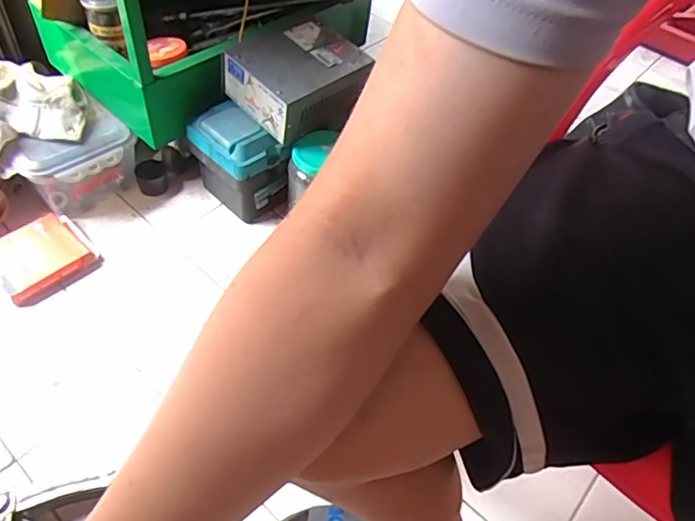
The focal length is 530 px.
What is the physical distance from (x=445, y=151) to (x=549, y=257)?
0.150 metres

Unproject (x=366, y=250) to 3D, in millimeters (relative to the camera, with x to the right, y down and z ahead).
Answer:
(8, -5, 240)

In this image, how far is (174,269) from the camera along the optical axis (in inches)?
36.50

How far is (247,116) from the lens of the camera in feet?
3.030

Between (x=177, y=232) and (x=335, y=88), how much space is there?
0.384 m

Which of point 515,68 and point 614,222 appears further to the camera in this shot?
point 614,222

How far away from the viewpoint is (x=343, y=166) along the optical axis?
233 mm

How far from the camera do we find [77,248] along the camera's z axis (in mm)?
892

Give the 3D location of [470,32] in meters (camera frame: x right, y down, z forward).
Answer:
(0.043, -0.079, 0.190)

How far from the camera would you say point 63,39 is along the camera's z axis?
3.392 feet

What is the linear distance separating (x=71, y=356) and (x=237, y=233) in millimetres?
356

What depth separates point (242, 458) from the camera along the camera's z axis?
9.49 inches

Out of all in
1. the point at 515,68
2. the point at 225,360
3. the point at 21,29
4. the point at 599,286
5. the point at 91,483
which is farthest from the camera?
the point at 21,29

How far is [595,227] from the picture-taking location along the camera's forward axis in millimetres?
342

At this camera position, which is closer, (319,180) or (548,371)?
(319,180)

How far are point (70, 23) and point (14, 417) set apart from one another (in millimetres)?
667

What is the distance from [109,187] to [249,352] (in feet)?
2.870

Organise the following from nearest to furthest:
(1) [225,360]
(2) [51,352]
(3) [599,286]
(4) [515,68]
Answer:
1. (4) [515,68]
2. (1) [225,360]
3. (3) [599,286]
4. (2) [51,352]

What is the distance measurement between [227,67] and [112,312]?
45.4 centimetres

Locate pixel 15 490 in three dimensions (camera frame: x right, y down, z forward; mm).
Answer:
(-409, 283, 626)

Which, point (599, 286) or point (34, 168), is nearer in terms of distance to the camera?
point (599, 286)

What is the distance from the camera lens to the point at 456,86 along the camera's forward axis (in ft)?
0.646

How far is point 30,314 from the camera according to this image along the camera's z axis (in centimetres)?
82.4
